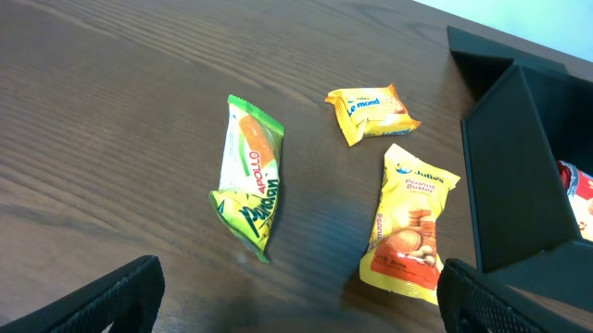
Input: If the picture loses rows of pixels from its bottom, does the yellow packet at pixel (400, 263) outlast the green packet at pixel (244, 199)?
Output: No.
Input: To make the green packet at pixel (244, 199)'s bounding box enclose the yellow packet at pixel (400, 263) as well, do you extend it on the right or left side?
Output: Right.
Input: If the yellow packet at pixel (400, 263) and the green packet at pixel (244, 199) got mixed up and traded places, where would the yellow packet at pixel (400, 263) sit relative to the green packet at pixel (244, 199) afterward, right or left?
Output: Left.
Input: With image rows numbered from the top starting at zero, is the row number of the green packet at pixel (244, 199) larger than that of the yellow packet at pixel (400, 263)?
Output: No.
